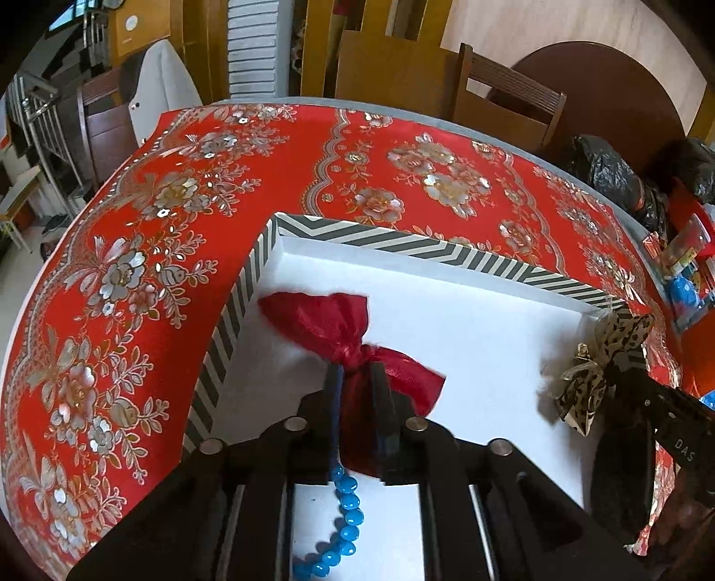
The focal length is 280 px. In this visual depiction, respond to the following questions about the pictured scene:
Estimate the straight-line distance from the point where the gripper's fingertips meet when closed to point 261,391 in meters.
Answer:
0.054

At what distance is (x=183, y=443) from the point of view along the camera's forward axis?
0.277 feet

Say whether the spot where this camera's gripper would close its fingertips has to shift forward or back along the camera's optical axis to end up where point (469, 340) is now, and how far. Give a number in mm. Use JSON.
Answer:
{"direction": "forward", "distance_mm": 39}

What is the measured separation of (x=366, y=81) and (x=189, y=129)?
61.4cm

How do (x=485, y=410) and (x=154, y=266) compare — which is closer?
(x=485, y=410)

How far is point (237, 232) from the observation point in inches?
7.71

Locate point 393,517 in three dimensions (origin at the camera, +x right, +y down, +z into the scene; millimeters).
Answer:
(18, 112, 108)

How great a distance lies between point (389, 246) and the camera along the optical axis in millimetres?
171

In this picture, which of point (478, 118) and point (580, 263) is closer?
point (580, 263)

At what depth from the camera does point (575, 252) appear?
0.258m

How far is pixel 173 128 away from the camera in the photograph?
0.293 meters

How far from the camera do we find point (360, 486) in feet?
0.382

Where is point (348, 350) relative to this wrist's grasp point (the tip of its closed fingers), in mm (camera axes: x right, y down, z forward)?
(-4, -12, -4)

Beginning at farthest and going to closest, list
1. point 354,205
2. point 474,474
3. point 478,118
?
point 478,118 > point 354,205 > point 474,474

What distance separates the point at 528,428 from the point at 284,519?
0.164 metres

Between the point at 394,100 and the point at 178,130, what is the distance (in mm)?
657

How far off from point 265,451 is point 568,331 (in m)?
0.241

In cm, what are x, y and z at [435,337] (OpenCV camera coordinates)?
(4.8, 2.3, 16.7)

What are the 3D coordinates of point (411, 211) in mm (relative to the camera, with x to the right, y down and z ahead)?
(48, -80, 235)

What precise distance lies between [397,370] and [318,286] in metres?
0.074

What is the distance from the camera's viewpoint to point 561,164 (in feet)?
1.916

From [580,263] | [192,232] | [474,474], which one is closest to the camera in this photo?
[474,474]

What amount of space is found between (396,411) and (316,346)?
0.190ft

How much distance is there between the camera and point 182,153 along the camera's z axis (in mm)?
254

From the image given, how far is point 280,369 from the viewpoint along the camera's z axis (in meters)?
0.143

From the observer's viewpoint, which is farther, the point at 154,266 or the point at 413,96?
the point at 413,96

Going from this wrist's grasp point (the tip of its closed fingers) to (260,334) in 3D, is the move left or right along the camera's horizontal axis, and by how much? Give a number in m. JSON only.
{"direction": "left", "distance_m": 0.055}
